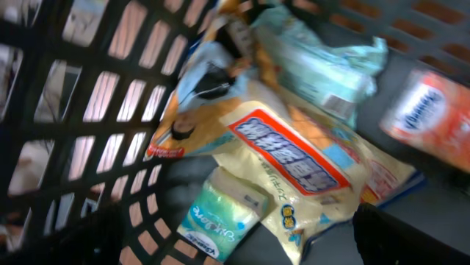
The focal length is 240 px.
If crop_x is updated from the mint-green pack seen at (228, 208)'s center x to the barcode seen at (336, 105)'s center x, does the crop move toward the left or right?
A) right
B) left
A)
If the image were flipped left-to-right, on which side of the barcode would the mint-green pack be, left or right?
A) right
B) left
A)
Which has less clearance from the photo's bottom edge, the barcode or the mint-green pack?
A) the barcode
B) the mint-green pack
B)
If a scanner read this picture from top to bottom, which of the mint-green pack or the barcode would get scanned first?
A) the mint-green pack
B) the barcode
B)
